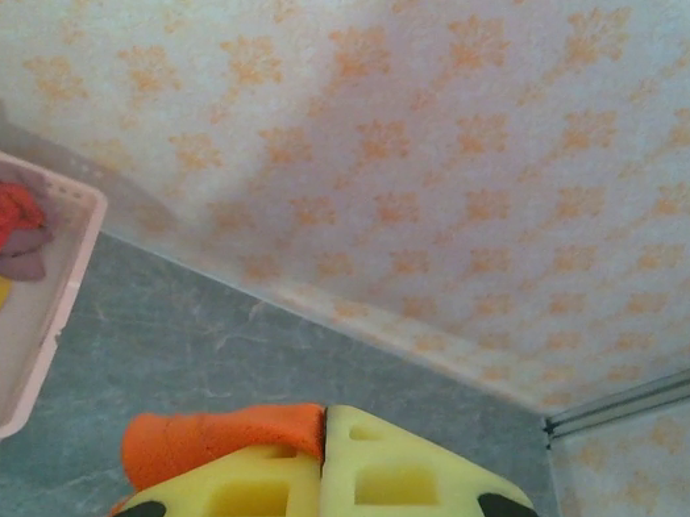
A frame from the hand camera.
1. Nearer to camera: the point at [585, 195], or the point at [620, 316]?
point at [585, 195]
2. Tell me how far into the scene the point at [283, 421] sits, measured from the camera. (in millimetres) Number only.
82
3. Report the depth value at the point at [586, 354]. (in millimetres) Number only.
785
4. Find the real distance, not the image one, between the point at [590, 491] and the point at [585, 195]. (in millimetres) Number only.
573
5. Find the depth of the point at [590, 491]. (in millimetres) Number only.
870
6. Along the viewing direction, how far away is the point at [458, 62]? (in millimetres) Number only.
438
